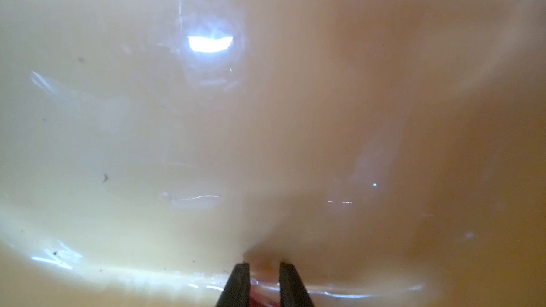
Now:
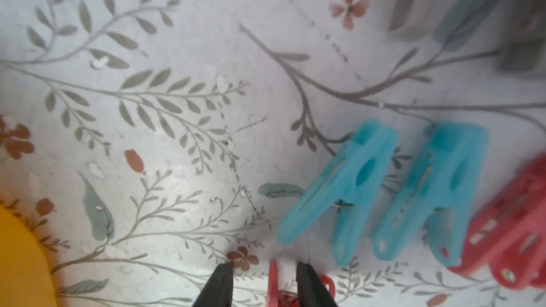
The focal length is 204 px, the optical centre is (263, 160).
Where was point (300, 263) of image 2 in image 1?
on the gripper
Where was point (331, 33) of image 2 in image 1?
out of view
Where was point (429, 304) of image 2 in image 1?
out of view
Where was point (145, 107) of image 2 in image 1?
out of view
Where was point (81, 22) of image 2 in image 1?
out of view
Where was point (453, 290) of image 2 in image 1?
out of view
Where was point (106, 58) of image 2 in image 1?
out of view
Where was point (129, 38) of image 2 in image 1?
out of view
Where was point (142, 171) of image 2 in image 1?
out of view
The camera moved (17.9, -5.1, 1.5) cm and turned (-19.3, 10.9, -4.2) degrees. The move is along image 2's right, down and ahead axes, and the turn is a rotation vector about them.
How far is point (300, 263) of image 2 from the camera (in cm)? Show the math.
Same point in image 1: it moves with the camera, so can't triangulate
Depth ~ 9.6 cm
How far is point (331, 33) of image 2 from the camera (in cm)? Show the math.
Same point in image 1: out of view, so can't triangulate
Depth ~ 6.7 cm
